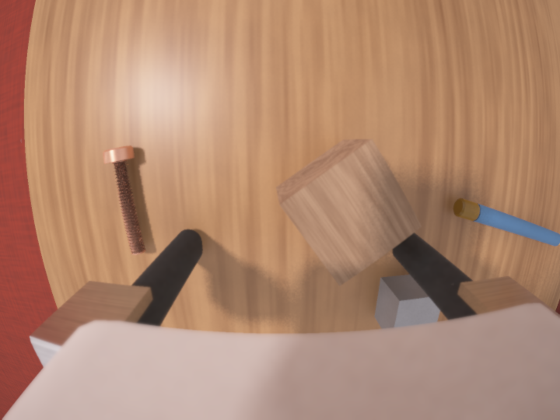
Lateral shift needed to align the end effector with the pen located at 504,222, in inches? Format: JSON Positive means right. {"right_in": 4.8}
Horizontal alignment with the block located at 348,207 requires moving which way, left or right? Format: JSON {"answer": "right"}
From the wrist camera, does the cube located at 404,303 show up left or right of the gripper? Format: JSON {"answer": "right"}
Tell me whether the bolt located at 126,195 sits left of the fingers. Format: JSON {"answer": true}
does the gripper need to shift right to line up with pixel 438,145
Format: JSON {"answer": true}
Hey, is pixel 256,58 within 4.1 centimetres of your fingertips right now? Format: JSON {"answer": false}
